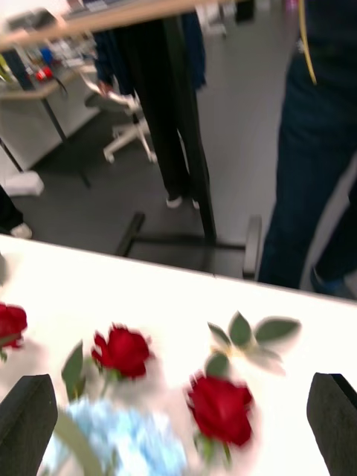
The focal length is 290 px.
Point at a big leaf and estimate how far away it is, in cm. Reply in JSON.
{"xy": [239, 331], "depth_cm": 44.1}
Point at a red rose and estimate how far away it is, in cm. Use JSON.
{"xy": [217, 409], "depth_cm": 33.0}
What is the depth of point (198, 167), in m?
1.191
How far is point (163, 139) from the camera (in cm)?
156.9
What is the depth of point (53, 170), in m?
2.513
